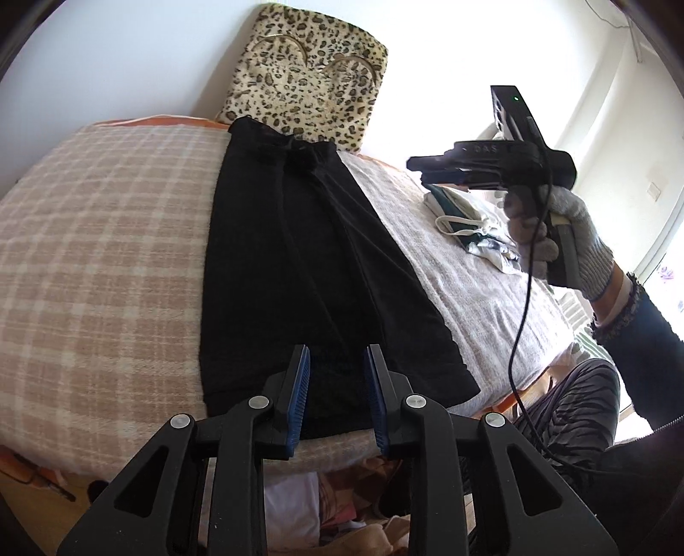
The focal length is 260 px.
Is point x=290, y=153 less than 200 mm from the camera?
No.
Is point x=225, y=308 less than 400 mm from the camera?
Yes.
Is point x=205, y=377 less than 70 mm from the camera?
No.
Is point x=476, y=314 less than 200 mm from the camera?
No.
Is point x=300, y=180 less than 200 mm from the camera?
No.
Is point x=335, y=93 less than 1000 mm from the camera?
Yes.
